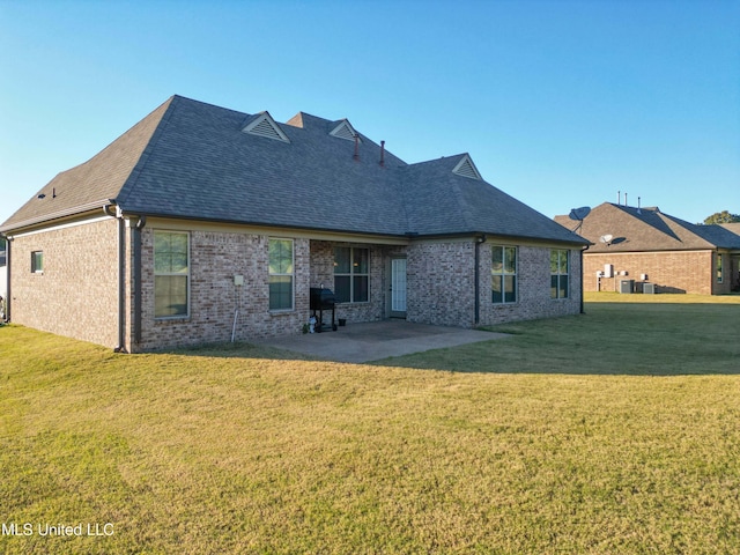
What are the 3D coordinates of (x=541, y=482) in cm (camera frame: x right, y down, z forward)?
(140, 168, 362)

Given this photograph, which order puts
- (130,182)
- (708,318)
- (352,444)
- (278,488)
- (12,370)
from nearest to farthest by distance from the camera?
(278,488)
(352,444)
(12,370)
(130,182)
(708,318)

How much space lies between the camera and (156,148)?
440 inches

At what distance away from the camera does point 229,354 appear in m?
9.34

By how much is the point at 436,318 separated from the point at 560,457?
10.3m

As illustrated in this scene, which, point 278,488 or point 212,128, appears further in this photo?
point 212,128

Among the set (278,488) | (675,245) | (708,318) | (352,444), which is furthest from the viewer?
(675,245)

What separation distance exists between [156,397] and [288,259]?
239 inches

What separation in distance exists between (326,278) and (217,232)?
431 cm

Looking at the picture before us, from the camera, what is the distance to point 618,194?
144ft

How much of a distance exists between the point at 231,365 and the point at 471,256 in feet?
26.9

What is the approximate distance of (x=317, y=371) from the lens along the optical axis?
25.7ft

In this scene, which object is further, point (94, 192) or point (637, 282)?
point (637, 282)

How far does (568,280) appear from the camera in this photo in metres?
18.0

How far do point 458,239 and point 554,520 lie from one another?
11.4m

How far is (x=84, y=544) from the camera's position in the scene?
9.63 ft

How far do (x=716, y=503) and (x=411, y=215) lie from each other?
525 inches

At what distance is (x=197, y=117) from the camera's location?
1346 centimetres

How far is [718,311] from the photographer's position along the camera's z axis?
1902 cm

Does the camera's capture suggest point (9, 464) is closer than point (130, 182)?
Yes

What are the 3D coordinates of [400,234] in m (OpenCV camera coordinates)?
(1.01, -1.43, 14.60)

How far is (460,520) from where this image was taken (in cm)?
309

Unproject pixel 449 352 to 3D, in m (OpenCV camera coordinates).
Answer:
(1.74, 1.64, 9.71)
